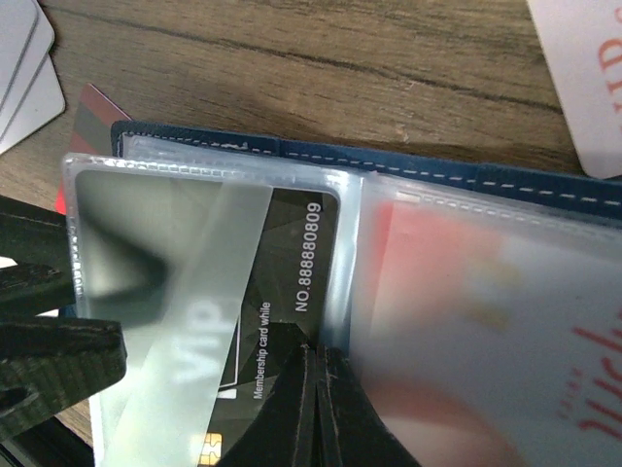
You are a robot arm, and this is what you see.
(1) Right or left — which way should the gripper go to back away from the white VIP card at pixel (x=579, y=33)?
Solution: left
(2) Which side of the image would the dark grey VIP card at pixel (x=286, y=291) move toward on its way to the white VIP card at pixel (x=579, y=33), the left or the right?
Solution: right
(3) In which vertical direction, as seen in the image, should the gripper move to get closer to the white VIP card at pixel (x=579, y=33)?
Solution: up
(4) which way does the dark grey VIP card at pixel (x=286, y=291) move in the image to get to the white VIP card at pixel (x=579, y=33), up or down?
Solution: up
